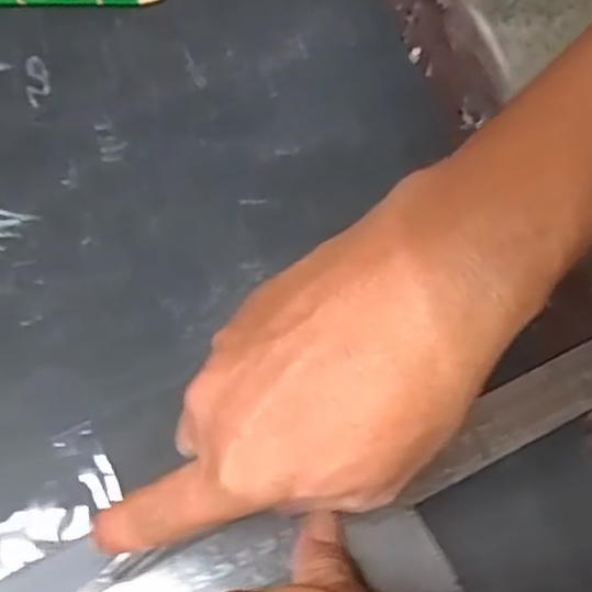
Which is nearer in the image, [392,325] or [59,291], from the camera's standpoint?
[392,325]

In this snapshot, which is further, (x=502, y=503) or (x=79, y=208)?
(x=79, y=208)

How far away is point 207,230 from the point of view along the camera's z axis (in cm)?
38.6

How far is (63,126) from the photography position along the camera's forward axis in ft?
1.34

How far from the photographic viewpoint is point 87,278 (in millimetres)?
374

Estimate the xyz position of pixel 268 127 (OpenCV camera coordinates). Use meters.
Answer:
(-0.014, -0.086, 0.411)

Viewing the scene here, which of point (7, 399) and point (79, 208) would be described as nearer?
point (7, 399)

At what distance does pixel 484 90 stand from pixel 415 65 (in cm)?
4.1

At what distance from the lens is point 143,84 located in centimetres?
41.9

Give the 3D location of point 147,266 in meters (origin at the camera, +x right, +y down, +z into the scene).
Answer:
(-0.070, -0.014, 0.377)

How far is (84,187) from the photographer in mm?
397

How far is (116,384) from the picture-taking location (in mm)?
350

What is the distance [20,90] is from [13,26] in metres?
0.04

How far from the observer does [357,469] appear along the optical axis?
23.4 centimetres

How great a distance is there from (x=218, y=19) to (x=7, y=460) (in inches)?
10.14

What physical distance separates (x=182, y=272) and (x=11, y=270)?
81mm

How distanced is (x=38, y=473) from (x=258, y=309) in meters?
0.14

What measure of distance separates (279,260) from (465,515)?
0.478ft

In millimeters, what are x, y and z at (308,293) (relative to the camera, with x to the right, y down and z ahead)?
(4, -1, 244)

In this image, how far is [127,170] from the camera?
401 millimetres

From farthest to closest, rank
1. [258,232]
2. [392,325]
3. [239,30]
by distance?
[239,30] → [258,232] → [392,325]

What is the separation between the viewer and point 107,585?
31.3 centimetres

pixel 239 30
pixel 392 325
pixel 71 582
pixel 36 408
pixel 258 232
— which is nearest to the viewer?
pixel 392 325
